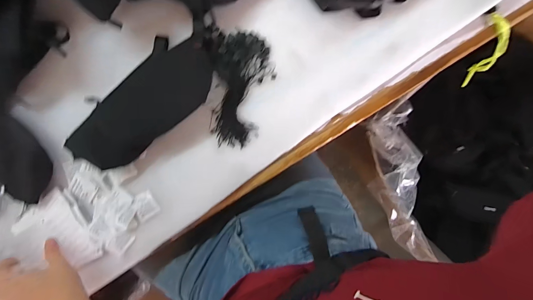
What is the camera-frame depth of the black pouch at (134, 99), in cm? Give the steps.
Edge pixels: (195, 35), (86, 160)
Real span parallel to the image plane ≈ 24.8 cm
Apparent span = √((195 - 86)² + (160 - 35)²) = 166 px
Focal length ≈ 290 px
Depth = focal length × real span / apparent span = 290 × 24.8 / 166 = 43.3 cm
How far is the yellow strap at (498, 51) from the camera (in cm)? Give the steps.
Edge pixels: (494, 11), (466, 86)
Real span parallel to the image plane ≈ 13.6 cm
Apparent span = √((494 - 466)² + (86 - 11)²) = 80 px
Depth = focal length × real span / apparent span = 290 × 13.6 / 80 = 49.3 cm
